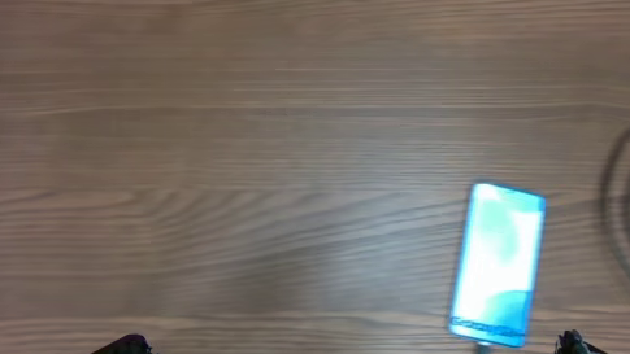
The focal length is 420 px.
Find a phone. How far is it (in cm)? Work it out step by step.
Position in the image: (507, 210)
Endpoints: (484, 343), (511, 188)
Apparent size = √((511 - 484)² + (343 - 188)²) = 157 px
Real size ≈ 15.9 cm
Distance from the camera = focal length × real size / apparent size = 420 × 15.9 / 157 = 42.5 cm
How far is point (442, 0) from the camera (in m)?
0.48
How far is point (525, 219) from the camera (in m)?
0.43
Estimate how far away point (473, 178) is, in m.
0.45
